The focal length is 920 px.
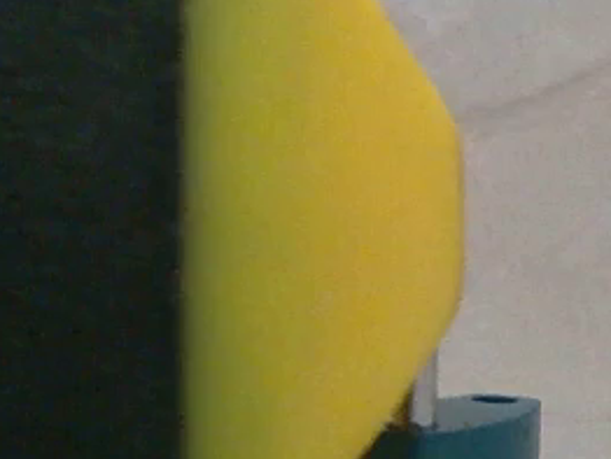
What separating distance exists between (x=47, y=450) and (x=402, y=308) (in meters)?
0.03

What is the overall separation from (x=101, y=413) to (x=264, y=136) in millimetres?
14

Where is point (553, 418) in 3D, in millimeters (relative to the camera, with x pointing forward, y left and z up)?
(274, -76, -58)

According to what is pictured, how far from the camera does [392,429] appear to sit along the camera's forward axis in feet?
0.25

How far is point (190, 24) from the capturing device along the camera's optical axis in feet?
0.13

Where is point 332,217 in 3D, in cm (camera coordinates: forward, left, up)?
(4.6, -0.1, 0.1)

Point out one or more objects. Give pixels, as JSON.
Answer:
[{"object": "metal shackle", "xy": [418, 390]}]

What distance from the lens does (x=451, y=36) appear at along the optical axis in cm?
41.6

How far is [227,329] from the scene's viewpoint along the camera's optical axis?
4.0 cm

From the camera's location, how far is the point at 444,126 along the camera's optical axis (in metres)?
0.07

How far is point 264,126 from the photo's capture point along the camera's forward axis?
0.04 metres

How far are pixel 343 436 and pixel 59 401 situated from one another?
0.64 inches

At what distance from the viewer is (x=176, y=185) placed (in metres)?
0.04

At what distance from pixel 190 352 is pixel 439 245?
0.096 feet

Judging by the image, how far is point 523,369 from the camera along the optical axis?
29.1cm
